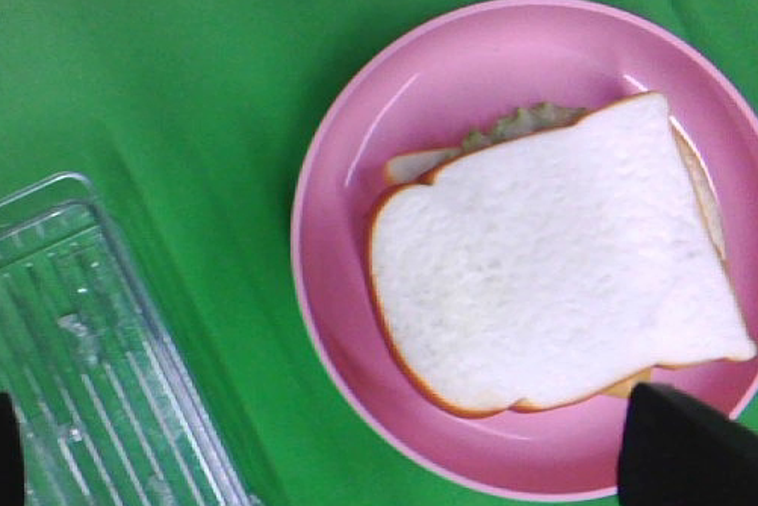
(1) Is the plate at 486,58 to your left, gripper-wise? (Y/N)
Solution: N
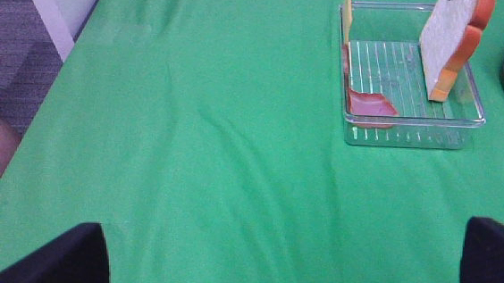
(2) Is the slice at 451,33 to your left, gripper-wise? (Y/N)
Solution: N
